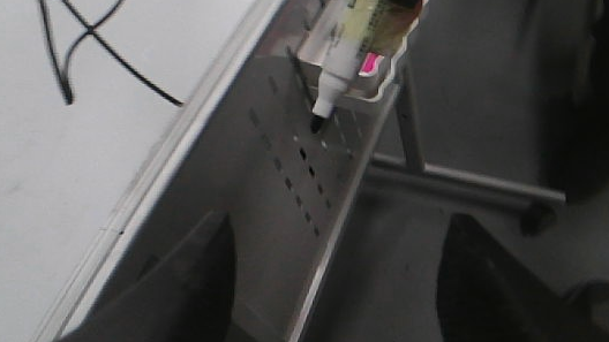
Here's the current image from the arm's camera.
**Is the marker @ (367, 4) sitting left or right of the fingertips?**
right

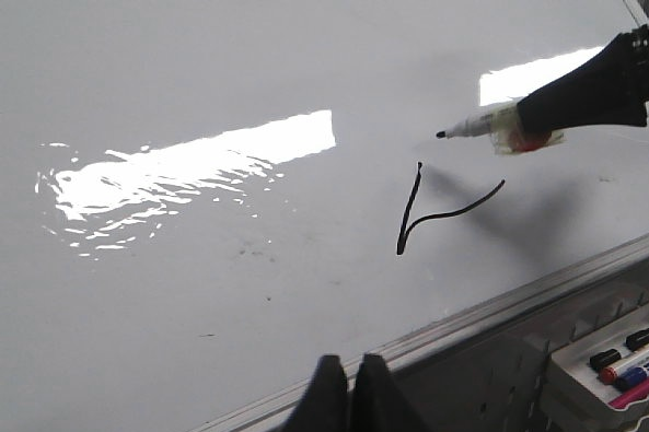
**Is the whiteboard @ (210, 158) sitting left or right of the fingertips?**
left

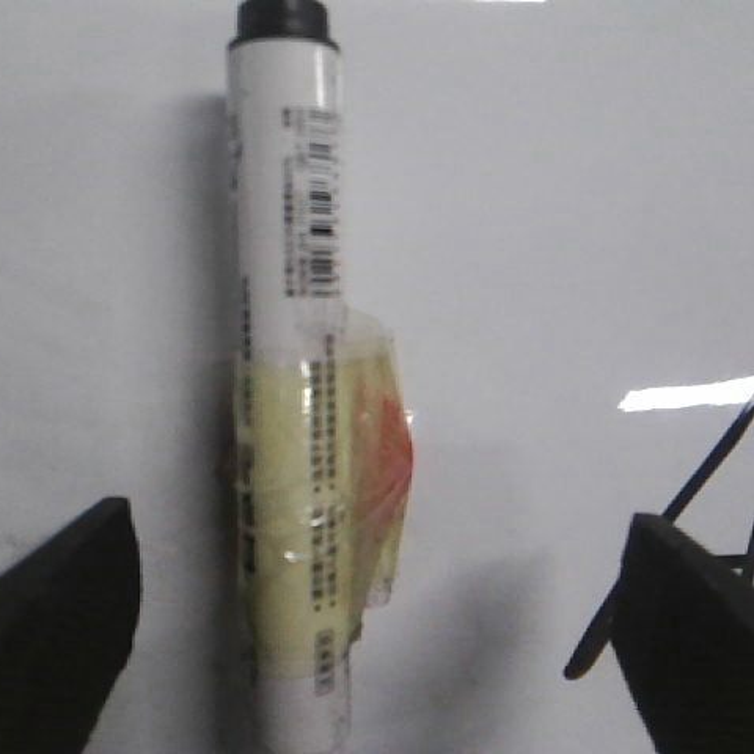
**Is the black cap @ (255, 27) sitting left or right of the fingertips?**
left

